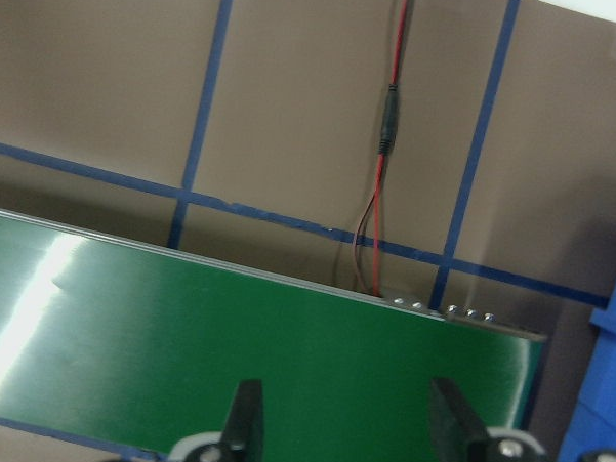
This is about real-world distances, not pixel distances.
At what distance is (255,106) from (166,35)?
0.095m

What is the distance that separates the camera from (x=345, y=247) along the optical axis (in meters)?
0.421

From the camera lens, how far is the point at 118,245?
0.348m

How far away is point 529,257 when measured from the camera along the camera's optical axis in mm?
423

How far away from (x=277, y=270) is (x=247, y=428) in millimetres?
299

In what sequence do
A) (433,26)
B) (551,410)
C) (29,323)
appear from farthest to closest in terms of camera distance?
(551,410)
(433,26)
(29,323)

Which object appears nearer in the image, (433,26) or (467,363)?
(467,363)

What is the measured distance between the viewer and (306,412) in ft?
1.180

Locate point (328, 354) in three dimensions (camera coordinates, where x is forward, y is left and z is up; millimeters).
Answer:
(357, -15, -93)

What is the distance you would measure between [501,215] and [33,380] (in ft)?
1.316

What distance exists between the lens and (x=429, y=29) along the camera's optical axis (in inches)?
15.98

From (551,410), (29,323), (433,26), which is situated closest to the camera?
(29,323)

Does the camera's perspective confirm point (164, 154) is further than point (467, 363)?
Yes

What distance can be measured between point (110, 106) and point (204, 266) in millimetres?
173

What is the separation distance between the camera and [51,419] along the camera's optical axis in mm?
356

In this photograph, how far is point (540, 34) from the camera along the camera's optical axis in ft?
1.336

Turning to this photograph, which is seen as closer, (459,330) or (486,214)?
(459,330)

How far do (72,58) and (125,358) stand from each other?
10.01 inches

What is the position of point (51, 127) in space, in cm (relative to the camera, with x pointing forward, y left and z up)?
(40.9, 22.0, 8.9)

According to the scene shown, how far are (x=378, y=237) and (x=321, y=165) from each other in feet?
0.265

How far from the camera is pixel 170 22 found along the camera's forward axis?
0.403 m

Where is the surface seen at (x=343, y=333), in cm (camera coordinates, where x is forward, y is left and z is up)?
(35.6, -2.7, -7.7)

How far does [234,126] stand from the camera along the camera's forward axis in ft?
1.349
